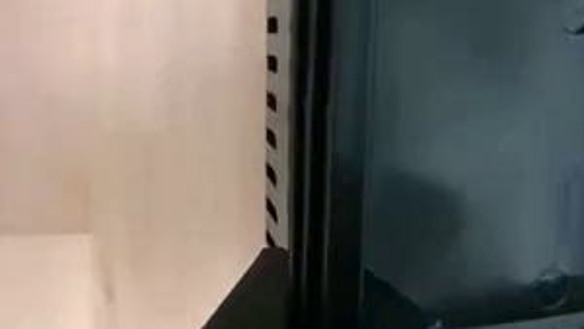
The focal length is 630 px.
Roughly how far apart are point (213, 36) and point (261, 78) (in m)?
0.021

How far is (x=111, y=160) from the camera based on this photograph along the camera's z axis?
0.653ft

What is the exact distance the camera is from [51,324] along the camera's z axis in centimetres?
19.7

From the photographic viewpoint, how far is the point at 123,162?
20.0 cm

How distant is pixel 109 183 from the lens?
199 mm

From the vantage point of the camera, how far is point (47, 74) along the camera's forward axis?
192mm

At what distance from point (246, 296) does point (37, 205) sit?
131 millimetres

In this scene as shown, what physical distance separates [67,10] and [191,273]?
93mm

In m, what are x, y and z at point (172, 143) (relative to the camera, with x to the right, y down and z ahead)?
(-0.039, -0.007, 0.204)

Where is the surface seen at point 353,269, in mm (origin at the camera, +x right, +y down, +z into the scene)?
(7, 13, 79)

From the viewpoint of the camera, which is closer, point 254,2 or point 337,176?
point 337,176

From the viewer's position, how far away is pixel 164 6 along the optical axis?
200mm

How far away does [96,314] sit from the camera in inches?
7.90

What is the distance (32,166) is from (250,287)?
0.424ft

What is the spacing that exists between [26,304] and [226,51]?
104 mm

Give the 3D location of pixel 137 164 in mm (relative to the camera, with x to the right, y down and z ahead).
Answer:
(-50, 0, 201)

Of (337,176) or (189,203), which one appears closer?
(337,176)

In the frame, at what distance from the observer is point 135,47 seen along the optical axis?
0.199m

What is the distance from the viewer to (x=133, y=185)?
7.93 inches
